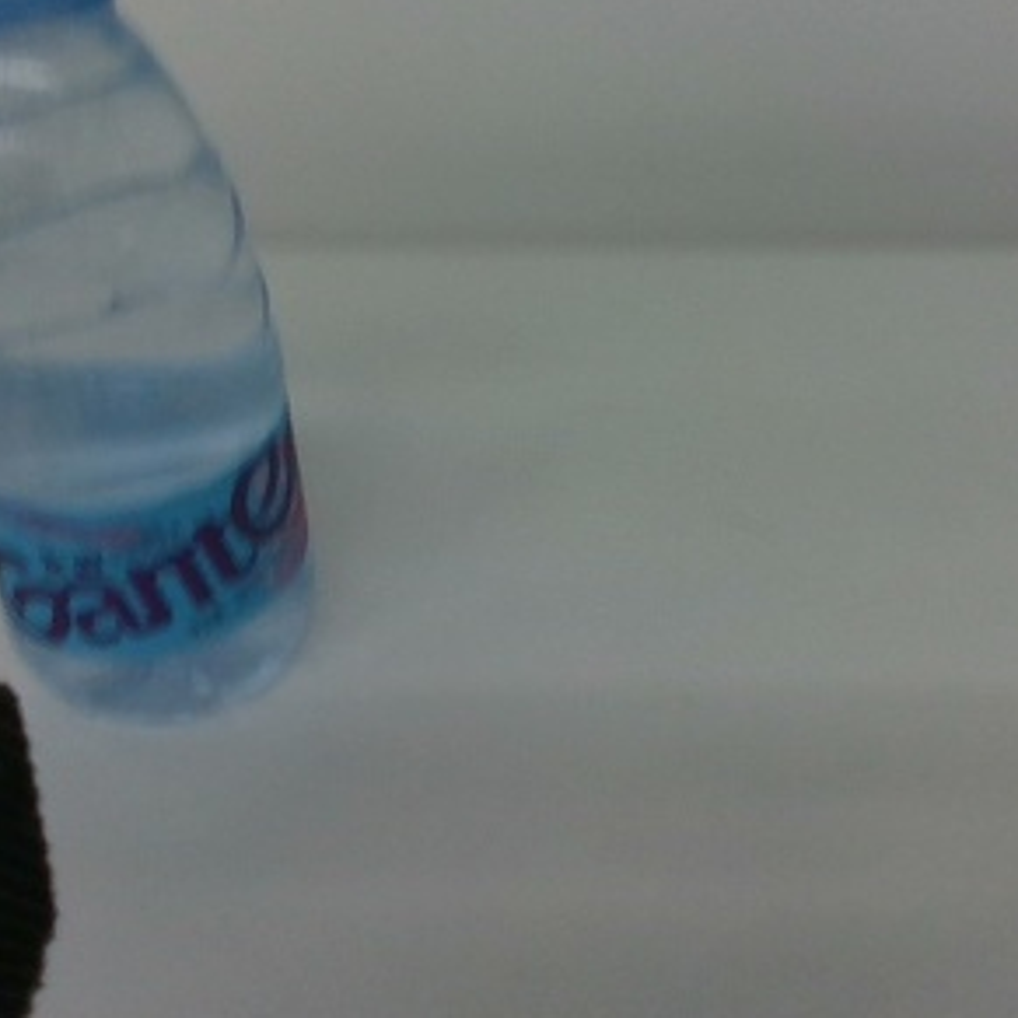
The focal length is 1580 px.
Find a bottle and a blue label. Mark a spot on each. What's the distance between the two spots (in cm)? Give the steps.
Bottle: pixel (180, 456), depth ~ 32.2 cm
Blue label: pixel (134, 582), depth ~ 32.6 cm
Offset in the image plane ~ 2.8 cm
Depth offset = 32.6 - 32.2 = 0.4 cm
Total distance = sqrt(offset in the image plane**2 + depth offset**2) = sqrt(2.8**2 + 0.4**2) = 2.8 cm
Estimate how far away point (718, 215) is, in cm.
56.8
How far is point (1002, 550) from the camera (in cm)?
39.5
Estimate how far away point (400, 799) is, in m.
0.328
